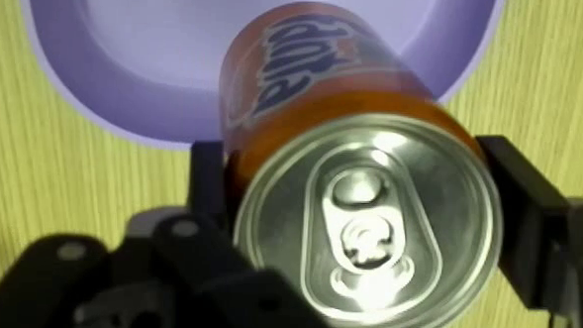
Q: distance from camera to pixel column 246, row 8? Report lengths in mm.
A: 297 millimeters.
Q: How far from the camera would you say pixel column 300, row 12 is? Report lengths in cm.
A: 21 centimeters.
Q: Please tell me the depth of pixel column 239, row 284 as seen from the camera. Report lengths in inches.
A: 4 inches.
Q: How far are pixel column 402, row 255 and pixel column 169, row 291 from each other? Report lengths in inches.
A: 2 inches.
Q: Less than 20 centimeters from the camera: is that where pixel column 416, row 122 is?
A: Yes.
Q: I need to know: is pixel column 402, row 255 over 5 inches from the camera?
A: Yes.
